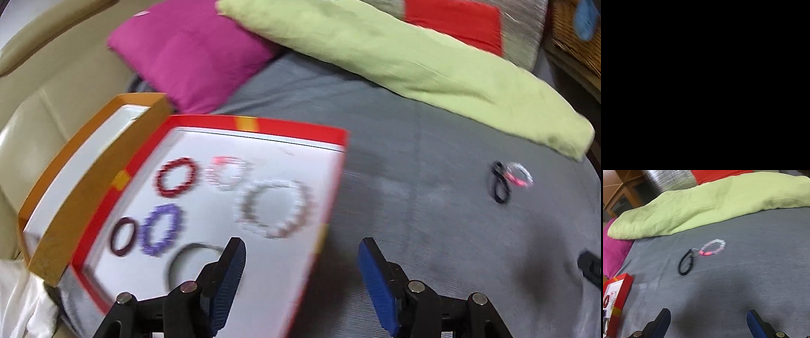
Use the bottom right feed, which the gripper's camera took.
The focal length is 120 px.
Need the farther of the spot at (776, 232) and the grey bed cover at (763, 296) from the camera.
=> The spot at (776, 232) sits farther back.
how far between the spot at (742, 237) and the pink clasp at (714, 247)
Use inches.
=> It comes to 2.5 inches.
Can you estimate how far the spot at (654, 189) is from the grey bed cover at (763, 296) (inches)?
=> Estimated: 43.7 inches.
